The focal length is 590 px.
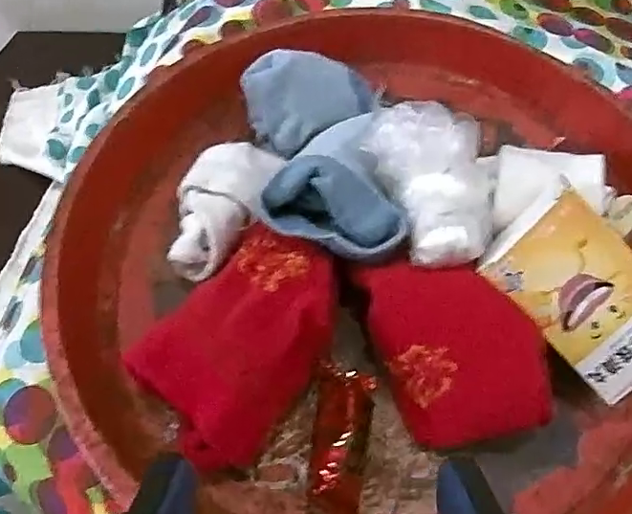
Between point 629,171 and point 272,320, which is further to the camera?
point 629,171

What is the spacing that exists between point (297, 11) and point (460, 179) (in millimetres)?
215

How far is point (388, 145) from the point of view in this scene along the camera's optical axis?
237 millimetres

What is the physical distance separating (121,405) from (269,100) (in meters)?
0.168

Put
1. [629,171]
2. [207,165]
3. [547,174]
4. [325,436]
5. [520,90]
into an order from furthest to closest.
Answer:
[520,90], [629,171], [207,165], [547,174], [325,436]

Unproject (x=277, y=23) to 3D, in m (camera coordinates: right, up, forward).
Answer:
(-0.023, 0.142, 0.336)

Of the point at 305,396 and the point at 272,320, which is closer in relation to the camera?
the point at 272,320

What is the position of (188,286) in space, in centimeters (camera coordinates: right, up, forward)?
(-6.2, -1.4, 28.2)

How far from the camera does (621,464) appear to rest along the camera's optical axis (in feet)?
0.750

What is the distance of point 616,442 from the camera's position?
0.234 metres

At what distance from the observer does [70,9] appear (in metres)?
0.634

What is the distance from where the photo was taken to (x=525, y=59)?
0.328m

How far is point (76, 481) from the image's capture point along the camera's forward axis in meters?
0.230

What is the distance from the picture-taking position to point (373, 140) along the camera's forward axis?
0.790 ft

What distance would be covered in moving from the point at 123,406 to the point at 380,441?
0.376ft

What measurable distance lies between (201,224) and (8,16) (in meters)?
0.629

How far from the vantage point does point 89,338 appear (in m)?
0.258

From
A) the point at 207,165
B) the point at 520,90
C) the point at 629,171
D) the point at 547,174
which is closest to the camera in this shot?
the point at 547,174

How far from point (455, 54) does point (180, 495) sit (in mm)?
323

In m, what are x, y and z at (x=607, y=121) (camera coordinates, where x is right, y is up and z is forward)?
(0.170, 0.082, 0.307)

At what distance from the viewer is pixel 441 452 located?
236 millimetres

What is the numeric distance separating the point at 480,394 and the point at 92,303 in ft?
0.604

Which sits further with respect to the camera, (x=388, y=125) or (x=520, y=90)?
(x=520, y=90)
